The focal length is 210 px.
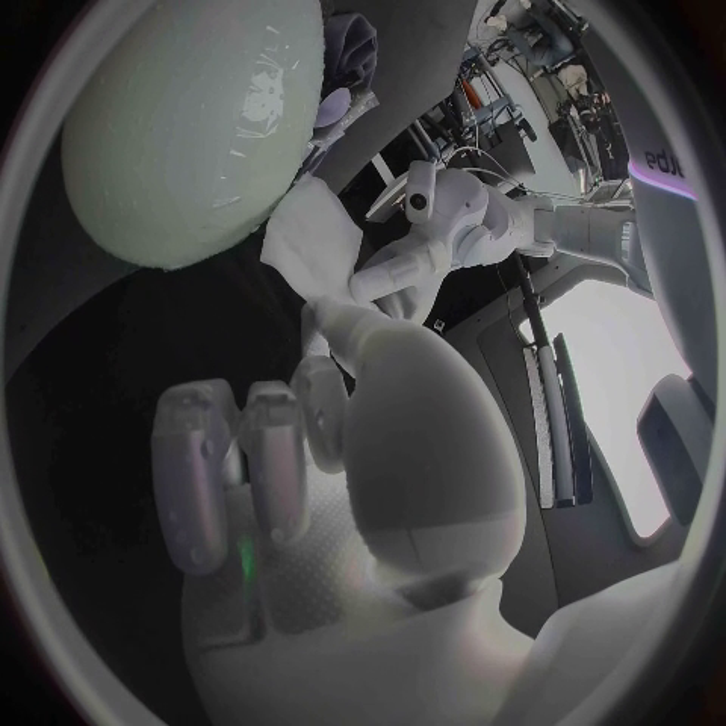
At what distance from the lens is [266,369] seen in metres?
0.701

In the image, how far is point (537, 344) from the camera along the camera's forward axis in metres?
0.476

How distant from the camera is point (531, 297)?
49.9 cm
